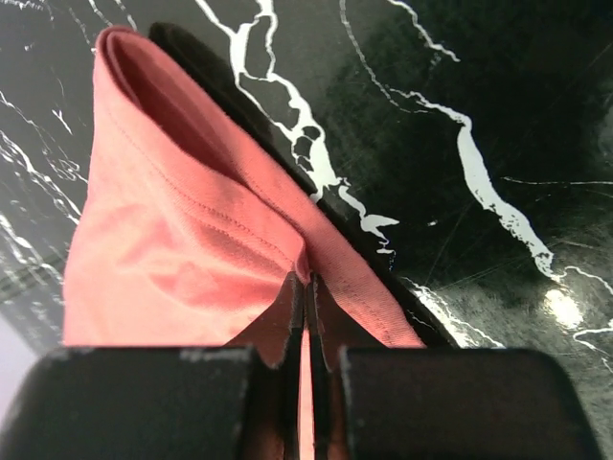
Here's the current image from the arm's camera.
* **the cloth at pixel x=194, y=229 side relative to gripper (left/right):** left
